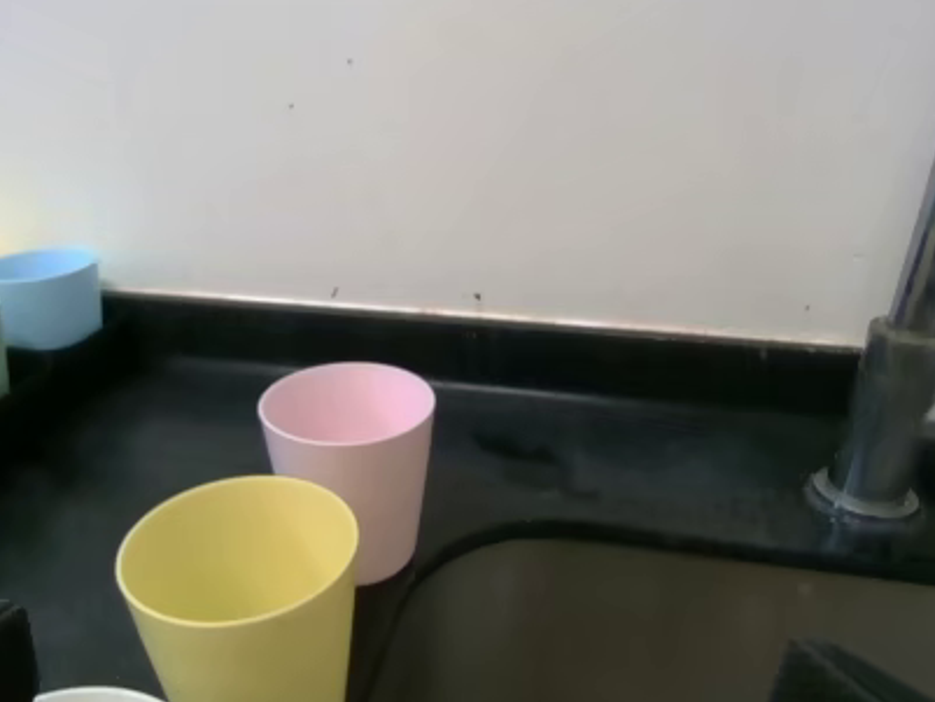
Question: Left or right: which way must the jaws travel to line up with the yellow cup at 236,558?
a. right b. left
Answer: b.

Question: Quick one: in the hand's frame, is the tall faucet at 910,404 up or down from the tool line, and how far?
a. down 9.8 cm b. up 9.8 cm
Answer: a.

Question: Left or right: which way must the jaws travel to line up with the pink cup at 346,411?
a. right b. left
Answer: b.

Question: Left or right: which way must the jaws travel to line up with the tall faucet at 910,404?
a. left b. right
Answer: b.

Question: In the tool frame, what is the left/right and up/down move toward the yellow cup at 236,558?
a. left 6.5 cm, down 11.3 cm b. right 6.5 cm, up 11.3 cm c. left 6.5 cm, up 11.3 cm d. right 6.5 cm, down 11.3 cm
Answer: a.

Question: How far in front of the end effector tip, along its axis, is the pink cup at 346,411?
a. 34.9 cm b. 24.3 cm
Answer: b.

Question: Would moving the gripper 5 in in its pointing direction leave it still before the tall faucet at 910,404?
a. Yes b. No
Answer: a.

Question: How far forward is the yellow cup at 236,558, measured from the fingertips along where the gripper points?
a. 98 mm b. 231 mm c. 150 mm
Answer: c.

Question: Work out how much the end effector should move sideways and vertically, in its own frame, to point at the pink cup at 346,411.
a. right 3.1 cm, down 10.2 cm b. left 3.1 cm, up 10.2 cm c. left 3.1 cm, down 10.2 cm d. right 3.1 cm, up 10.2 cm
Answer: c.

